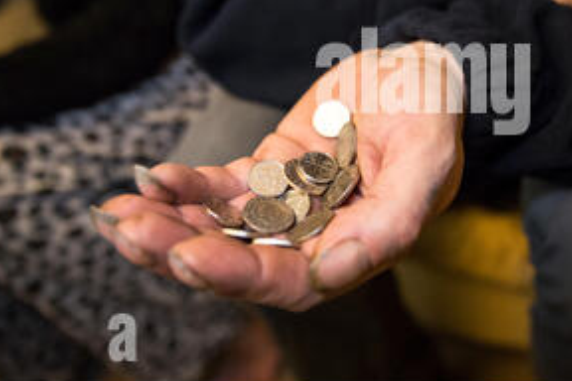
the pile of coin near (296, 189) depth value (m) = 0.524
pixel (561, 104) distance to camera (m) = 0.620
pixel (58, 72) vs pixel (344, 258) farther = pixel (58, 72)
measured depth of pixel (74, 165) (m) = 0.830
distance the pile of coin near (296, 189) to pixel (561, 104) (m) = 0.186
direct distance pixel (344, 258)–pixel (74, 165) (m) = 0.431
